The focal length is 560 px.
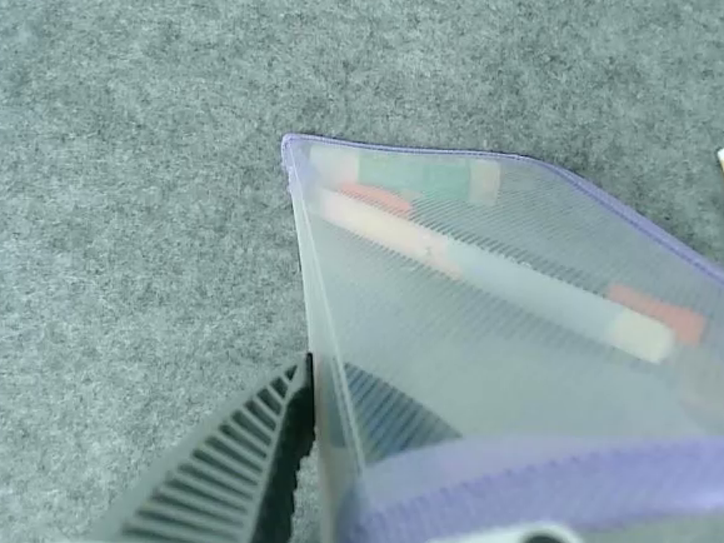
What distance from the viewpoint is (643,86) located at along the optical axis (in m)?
0.284

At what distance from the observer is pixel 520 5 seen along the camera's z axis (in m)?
0.280

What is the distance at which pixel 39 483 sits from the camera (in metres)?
0.244

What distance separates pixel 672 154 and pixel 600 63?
0.189ft

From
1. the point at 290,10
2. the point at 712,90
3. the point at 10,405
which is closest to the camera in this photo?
the point at 10,405

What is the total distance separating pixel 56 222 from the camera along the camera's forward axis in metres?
0.251

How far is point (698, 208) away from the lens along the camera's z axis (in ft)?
0.930

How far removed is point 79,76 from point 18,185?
0.056 m

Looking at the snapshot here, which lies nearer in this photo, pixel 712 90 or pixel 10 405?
pixel 10 405

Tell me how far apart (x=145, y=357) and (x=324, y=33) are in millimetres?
170

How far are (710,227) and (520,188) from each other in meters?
0.104

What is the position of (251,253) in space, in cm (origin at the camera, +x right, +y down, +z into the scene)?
(-5.0, -0.8, 25.9)

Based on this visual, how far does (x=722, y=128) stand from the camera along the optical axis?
287 mm

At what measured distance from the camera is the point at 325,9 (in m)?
0.269

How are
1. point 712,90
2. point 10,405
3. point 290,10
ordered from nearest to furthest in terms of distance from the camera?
point 10,405 → point 290,10 → point 712,90

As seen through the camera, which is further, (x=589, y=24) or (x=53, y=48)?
(x=589, y=24)

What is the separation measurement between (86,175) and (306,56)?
11.4 cm

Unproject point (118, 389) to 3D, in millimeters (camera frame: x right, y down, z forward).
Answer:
(-108, 52, 250)

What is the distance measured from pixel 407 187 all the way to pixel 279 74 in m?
0.082

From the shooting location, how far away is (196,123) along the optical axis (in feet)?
0.852

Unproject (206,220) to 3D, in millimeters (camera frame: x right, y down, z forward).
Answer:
(-71, -23, 258)

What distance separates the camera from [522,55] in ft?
0.914
